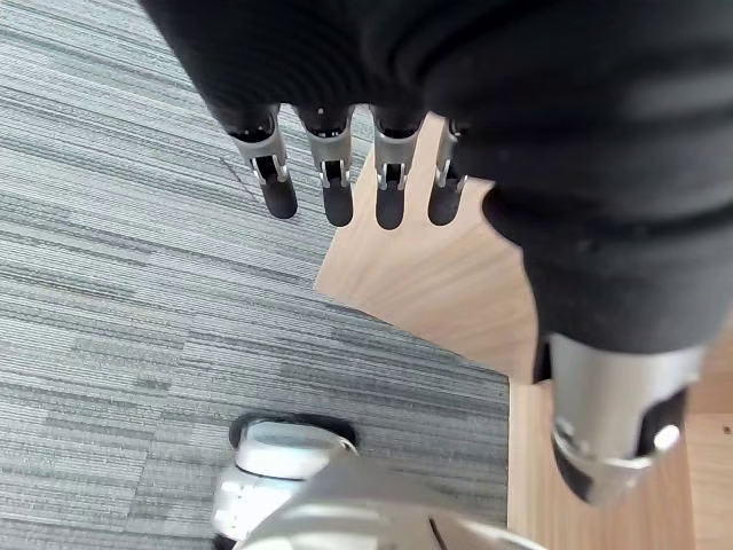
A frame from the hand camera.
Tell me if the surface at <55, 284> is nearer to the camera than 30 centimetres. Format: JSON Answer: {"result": false}
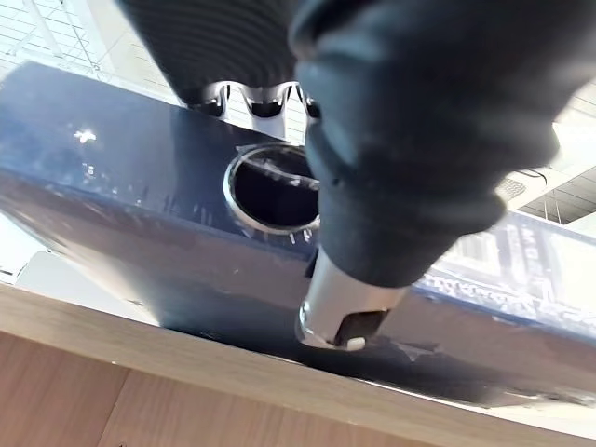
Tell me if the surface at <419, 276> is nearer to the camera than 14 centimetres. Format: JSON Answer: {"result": true}
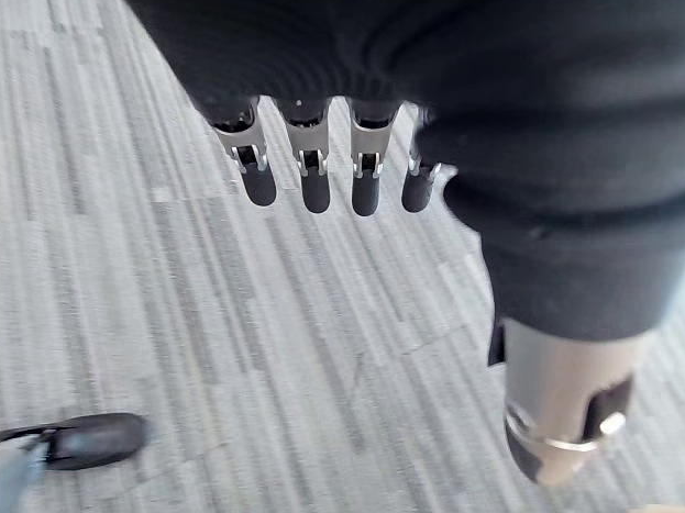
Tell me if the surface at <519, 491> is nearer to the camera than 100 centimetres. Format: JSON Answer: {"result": true}
